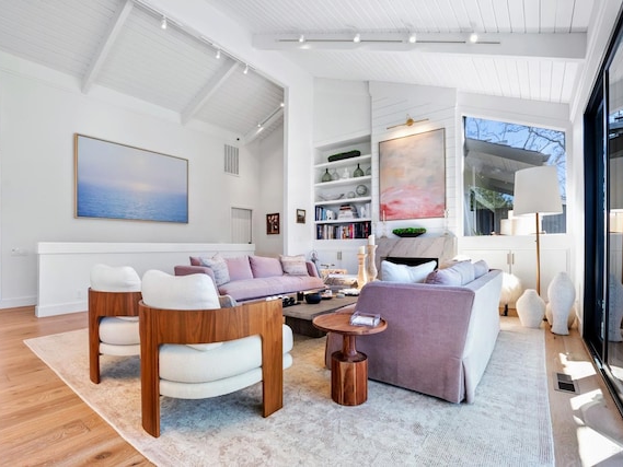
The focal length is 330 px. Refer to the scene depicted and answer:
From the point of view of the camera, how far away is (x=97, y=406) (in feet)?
6.49

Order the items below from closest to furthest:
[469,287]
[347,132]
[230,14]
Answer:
[469,287]
[230,14]
[347,132]

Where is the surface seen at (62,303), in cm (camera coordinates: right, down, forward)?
(-369, 104, 480)

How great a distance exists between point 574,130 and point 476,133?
59.2 inches

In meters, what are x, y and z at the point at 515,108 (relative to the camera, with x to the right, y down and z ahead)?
(3.02, -1.86, 5.06)

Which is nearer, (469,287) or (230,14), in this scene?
(469,287)

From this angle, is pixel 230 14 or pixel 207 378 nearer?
pixel 207 378

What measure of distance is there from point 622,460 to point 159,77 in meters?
7.57

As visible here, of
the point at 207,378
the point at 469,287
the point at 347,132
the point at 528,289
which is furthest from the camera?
the point at 347,132

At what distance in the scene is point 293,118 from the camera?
6.92m

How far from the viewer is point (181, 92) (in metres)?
6.81

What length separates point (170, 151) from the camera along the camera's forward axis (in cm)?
721

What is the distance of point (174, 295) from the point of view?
167 centimetres

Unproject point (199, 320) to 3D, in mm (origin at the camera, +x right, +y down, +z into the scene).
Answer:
(-564, 441, 1651)

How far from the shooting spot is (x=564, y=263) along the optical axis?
4.67m

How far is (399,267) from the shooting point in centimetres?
252

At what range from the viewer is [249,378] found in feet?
5.95

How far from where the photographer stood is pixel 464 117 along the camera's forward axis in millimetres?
5715

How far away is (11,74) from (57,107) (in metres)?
0.69

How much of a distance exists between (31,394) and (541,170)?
5210 millimetres

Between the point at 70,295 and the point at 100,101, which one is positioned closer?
the point at 70,295

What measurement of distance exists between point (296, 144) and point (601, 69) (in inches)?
197

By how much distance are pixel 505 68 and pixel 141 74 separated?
5.96m
